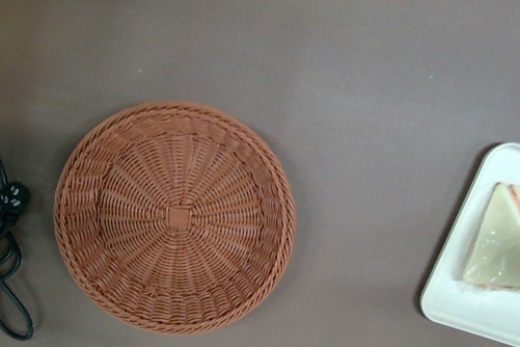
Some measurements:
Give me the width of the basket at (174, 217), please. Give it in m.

~0.290 m

